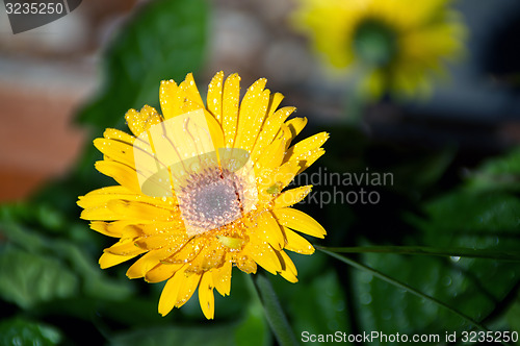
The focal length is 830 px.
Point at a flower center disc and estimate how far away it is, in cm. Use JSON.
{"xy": [210, 200], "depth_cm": 30.6}
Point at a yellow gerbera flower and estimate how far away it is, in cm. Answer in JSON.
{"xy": [205, 189], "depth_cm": 30.8}
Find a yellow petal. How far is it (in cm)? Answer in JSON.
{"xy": [230, 108], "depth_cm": 29.3}
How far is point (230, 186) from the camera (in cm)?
30.6
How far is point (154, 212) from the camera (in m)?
0.291
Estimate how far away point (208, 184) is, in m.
0.312
